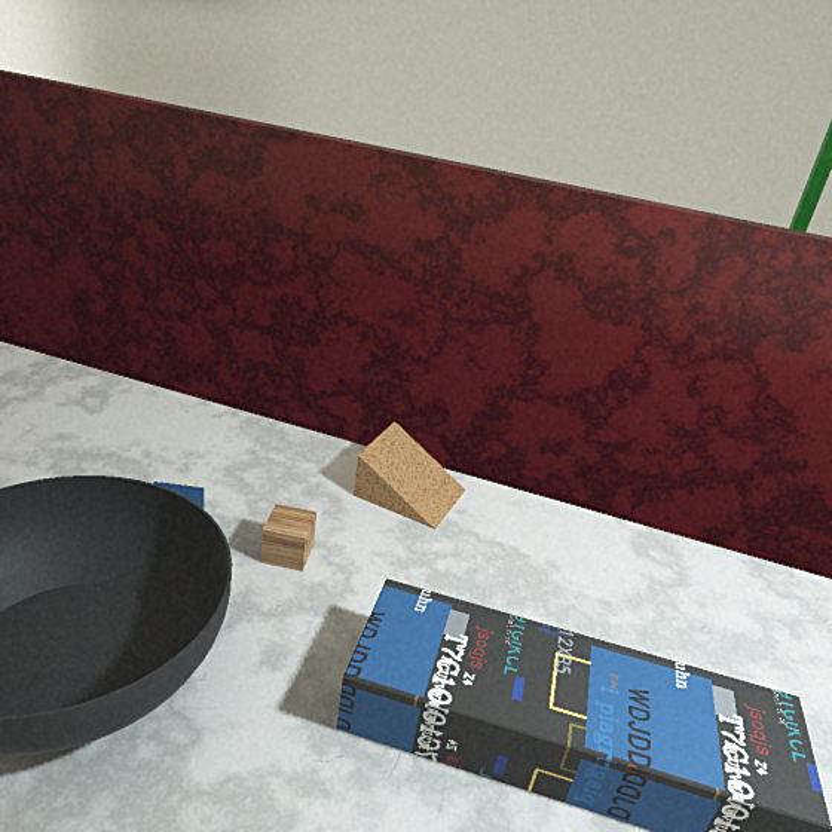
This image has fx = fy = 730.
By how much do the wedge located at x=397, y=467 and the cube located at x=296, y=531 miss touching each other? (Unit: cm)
5.8 cm
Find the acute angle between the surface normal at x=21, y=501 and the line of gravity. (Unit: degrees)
84°
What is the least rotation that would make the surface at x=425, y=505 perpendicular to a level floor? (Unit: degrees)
62°
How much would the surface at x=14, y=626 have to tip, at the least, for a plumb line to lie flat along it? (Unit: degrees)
90°
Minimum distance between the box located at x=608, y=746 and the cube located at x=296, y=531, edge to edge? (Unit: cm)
6.0 cm
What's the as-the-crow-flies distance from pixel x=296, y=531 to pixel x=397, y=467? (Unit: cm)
10.0 cm
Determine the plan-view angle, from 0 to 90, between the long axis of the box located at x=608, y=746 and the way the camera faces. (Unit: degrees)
80°
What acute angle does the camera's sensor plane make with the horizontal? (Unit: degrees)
60°
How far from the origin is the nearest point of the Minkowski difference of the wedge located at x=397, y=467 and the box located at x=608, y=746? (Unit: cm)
9.6 cm
